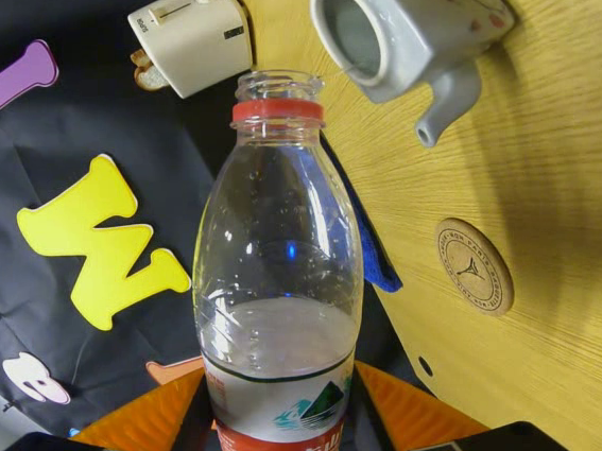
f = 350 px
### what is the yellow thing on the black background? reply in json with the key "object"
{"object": "letter-shaped cutout"}

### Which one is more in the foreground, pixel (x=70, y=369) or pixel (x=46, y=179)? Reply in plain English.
Pixel (x=46, y=179).

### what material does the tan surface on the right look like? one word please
wood

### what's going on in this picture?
a gripper with orange fingers is holding a clear plastic bottle with some liquid in it, above a wooden surface and a black area with colorful cutout shapes and a few other small items.

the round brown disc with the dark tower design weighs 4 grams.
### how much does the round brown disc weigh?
the round brown disc weighs 4 grams.

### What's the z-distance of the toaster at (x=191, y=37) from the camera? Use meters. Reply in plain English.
Somewhere near 0.334 metres.

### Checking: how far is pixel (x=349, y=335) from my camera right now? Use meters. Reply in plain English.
That's 0.107 metres.

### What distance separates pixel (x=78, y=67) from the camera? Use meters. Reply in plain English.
I'd estimate 0.509 metres.

